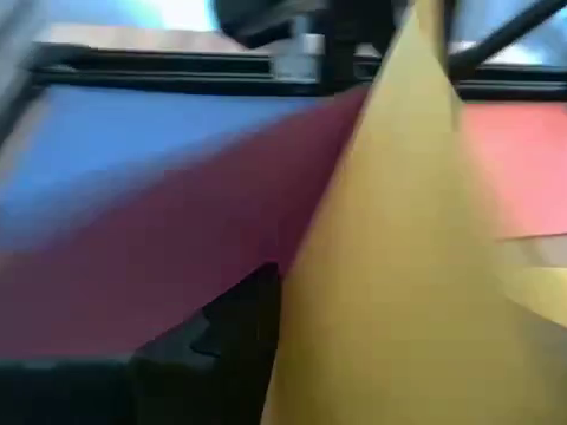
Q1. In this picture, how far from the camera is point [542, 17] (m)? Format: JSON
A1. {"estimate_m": 0.450}

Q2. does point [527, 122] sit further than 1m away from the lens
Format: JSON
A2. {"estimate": false}

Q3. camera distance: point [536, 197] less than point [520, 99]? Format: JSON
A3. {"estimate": true}

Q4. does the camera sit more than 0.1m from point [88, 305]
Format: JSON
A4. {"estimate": true}

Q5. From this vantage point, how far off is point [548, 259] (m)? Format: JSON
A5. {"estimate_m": 0.346}

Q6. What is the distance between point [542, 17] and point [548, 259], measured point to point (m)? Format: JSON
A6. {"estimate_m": 0.317}

